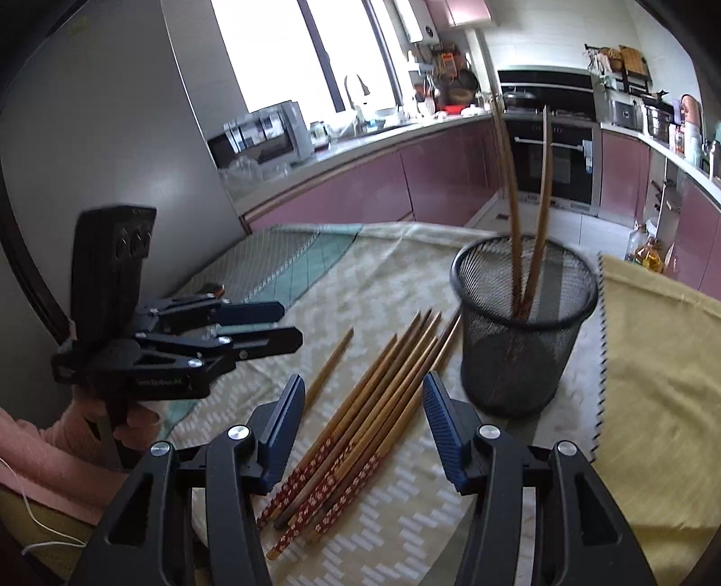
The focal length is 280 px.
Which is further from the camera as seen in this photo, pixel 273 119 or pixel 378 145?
pixel 378 145

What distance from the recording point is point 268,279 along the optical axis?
1.365 ft

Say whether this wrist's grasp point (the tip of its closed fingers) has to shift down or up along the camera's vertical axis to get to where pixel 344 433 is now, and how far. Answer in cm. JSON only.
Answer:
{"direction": "down", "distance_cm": 5.5}

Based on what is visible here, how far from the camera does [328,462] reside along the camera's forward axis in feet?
0.578

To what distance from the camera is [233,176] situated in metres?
0.611

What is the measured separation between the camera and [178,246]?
0.483 meters

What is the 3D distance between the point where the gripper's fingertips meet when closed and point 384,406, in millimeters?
85

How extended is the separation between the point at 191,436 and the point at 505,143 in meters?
0.373

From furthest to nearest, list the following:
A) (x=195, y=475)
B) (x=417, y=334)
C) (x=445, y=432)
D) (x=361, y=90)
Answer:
(x=361, y=90) → (x=417, y=334) → (x=445, y=432) → (x=195, y=475)

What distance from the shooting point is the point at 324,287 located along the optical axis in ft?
1.171

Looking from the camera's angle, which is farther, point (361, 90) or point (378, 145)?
point (361, 90)

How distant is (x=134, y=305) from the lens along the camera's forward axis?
0.475 ft

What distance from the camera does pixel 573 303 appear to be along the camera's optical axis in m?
0.129

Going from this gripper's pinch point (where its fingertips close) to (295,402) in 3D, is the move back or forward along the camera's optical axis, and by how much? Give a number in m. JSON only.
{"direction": "back", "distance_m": 0.022}

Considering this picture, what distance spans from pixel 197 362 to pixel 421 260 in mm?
284

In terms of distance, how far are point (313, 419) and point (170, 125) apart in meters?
0.618

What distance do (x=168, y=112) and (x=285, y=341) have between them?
1.948ft

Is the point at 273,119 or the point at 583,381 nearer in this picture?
the point at 583,381

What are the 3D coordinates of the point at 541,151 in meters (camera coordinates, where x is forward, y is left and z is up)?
(1.562, -1.409, 1.259)

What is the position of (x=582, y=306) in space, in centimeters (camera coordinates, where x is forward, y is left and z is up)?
(10.5, -10.9, 0.3)

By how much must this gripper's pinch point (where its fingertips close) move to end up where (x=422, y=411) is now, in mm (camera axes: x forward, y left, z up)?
(66, -44, -38)

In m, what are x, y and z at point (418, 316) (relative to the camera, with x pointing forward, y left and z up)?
(0.268, -0.056, -0.005)

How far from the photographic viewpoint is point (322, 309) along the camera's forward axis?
32.2cm

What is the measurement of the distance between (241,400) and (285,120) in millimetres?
927

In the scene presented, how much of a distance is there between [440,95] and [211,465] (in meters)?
2.742

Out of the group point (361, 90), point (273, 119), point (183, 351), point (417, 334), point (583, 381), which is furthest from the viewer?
point (361, 90)

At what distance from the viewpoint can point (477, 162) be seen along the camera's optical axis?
64.36 inches
